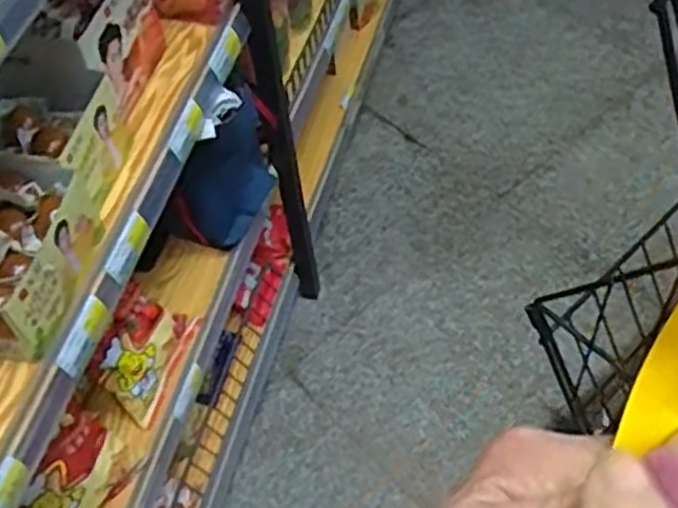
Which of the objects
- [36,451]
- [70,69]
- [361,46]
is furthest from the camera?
[361,46]

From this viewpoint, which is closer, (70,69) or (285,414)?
(70,69)

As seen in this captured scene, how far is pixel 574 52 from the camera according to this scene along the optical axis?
195.1 centimetres

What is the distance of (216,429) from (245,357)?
5.57 inches

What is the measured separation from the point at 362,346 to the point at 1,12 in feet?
3.347

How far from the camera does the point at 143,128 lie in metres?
0.949

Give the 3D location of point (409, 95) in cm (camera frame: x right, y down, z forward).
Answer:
(18.0, -40.5, 204.5)

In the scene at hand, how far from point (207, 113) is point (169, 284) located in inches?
11.80

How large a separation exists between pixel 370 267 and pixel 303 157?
26.5 cm

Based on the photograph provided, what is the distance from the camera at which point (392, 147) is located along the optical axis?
1897 millimetres

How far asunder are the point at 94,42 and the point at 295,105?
1.963ft

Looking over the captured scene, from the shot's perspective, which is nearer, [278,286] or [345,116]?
[278,286]

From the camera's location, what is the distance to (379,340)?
1519 millimetres

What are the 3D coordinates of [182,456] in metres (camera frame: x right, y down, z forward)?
(-0.246, 0.320, 1.271)

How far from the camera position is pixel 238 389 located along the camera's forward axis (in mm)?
1369

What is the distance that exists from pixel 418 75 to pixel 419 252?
0.629 m

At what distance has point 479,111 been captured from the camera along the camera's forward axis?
1.913 m

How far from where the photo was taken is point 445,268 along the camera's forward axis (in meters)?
1.614

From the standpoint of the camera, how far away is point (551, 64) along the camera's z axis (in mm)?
1896

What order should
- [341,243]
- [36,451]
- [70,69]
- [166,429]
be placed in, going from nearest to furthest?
1. [36,451]
2. [70,69]
3. [166,429]
4. [341,243]

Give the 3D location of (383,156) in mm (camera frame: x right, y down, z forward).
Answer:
(104, -229, 1882)

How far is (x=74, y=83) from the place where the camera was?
2.816ft

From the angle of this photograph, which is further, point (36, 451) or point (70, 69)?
point (70, 69)
